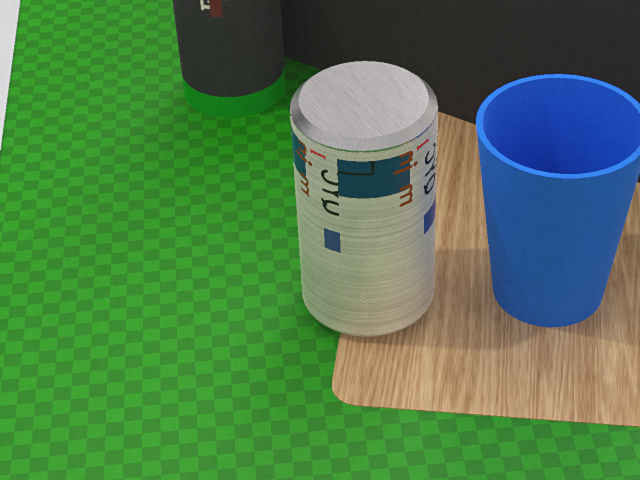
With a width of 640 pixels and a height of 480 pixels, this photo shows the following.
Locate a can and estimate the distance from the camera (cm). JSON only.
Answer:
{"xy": [366, 196], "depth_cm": 62.1}

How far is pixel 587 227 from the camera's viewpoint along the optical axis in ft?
2.079

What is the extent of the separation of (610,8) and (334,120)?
0.181m

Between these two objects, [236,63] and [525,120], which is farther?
[236,63]

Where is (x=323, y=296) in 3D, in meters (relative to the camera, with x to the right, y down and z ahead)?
(0.002, 0.027, 0.673)

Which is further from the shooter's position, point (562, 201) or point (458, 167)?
point (458, 167)

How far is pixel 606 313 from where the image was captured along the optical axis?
69.1 centimetres

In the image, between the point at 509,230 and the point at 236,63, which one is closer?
the point at 509,230

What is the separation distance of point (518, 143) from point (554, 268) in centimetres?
6.7

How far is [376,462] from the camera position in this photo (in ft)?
2.060

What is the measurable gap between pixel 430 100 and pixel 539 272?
0.099 m

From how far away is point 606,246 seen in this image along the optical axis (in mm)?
653

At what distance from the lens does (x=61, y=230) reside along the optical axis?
2.479 feet

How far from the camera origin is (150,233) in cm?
75.1

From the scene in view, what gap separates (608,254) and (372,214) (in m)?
0.118

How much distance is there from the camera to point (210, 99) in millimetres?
820

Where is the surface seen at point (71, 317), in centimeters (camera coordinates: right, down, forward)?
(-12.5, 3.9, 70.5)

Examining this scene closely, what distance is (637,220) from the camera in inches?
29.21
